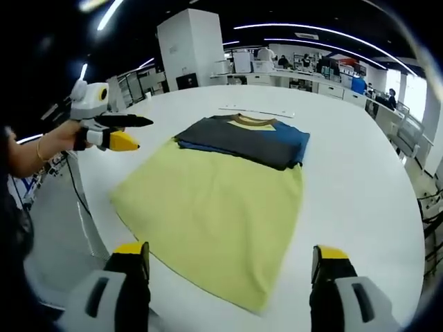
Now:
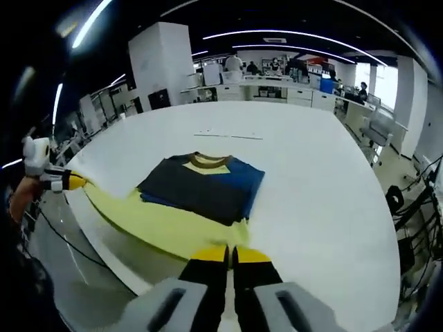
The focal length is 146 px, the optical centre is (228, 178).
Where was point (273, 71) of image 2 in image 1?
[305, 67]
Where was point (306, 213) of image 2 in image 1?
[346, 198]
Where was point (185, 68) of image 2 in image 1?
[215, 56]
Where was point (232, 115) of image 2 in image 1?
[263, 96]
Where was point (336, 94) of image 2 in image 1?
[367, 95]
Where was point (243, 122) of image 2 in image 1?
[274, 102]
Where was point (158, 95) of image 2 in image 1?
[186, 79]
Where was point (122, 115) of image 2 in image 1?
[148, 93]
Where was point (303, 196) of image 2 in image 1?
[341, 178]
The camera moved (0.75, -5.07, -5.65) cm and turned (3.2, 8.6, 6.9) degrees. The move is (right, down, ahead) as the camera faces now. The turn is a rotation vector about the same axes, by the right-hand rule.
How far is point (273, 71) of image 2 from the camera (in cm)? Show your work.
Same point in image 1: (305, 67)
Lens distortion: too large to triangulate
Depth ≈ 407.0 cm
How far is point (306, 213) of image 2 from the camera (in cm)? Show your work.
Same point in image 1: (346, 198)
Lens distortion: too large to triangulate
Depth ≈ 26.9 cm
